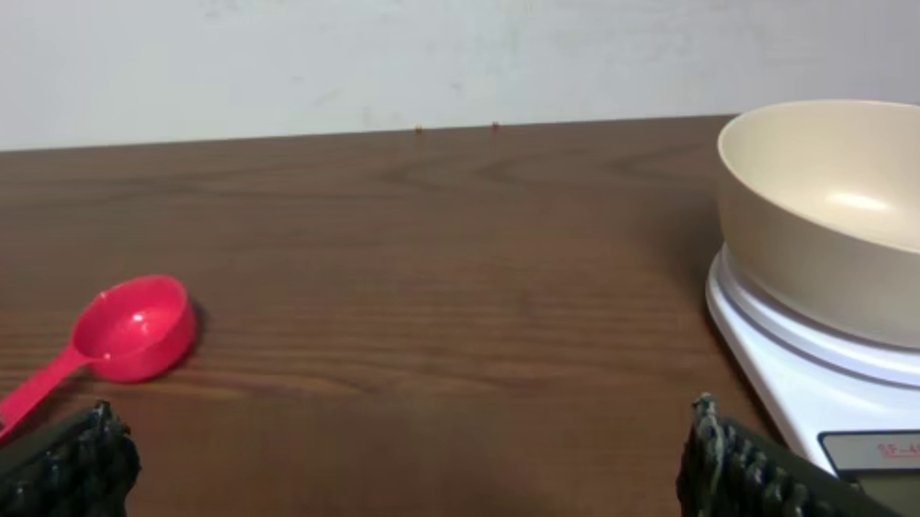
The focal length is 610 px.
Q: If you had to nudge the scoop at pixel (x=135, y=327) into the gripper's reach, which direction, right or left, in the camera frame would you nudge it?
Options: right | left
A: right
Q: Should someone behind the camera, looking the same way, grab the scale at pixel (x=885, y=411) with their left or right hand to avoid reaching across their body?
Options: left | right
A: right
